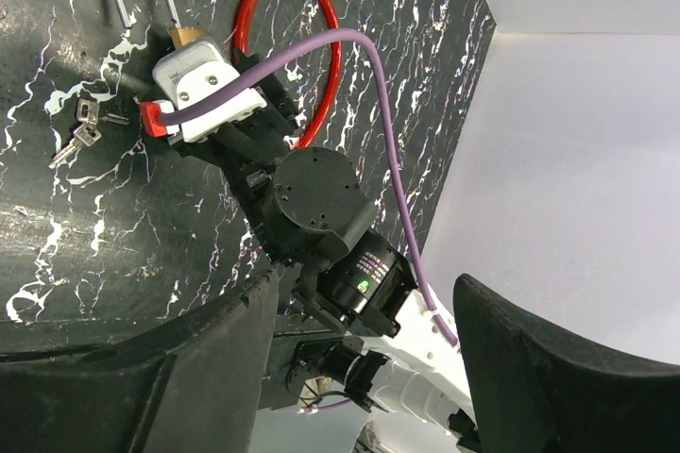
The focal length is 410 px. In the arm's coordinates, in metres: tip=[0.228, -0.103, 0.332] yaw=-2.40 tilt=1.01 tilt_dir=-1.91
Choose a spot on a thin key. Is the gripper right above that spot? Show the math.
Thin key: at (73, 148)
Where the gripper would land: (32, 145)
Gap right in the picture ≈ 0.026 m
Gap up in the picture ≈ -0.007 m
Picture right, in the arm's axes = (cos(yaw), sin(yaw)) = (cos(-2.40), sin(-2.40)) = (-0.737, -0.675)
Picture up, in the arm's axes = (-sin(yaw), cos(yaw)) = (0.675, -0.737)
Move = gap right × picture right + gap up × picture up = 0.026 × (-0.737, -0.675) + (-0.007) × (0.675, -0.737) = (-0.024, -0.012) m
New position = tip + move = (0.228, -0.103) + (-0.024, -0.012) = (0.204, -0.115) m
Length of the move = √((-0.024)² + (-0.012)²) = 0.027 m
Lined up (within 0.02 m)? 0.027 ≥ 0.02, so no
